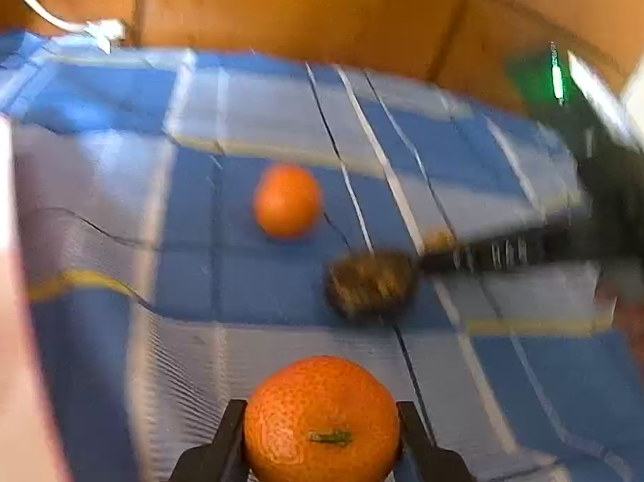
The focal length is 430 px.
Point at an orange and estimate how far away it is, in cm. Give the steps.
Position in the image: (320, 422)
Opposite edges: (244, 432), (399, 432)
Span in the image = 399 - 244 = 155 px
Actual span: about 3.7 cm
Distance = focal length * actual span / span in the image = 430 * 3.7 / 155 = 10.3 cm
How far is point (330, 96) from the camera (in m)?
0.41
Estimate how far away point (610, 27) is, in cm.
47.5
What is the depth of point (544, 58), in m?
0.14
